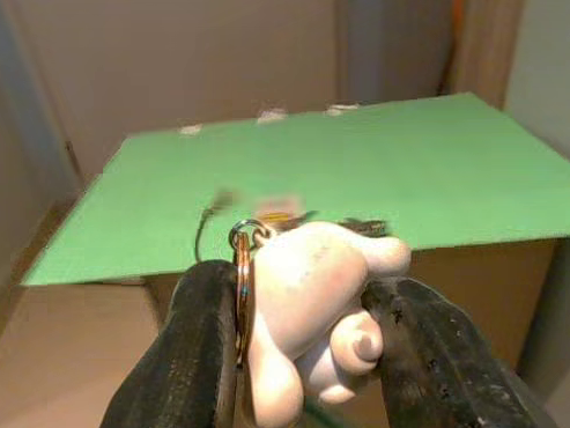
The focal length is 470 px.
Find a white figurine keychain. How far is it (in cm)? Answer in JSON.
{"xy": [316, 273], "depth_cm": 9.2}
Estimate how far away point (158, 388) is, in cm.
6.2
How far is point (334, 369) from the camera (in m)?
0.10
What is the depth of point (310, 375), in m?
0.10
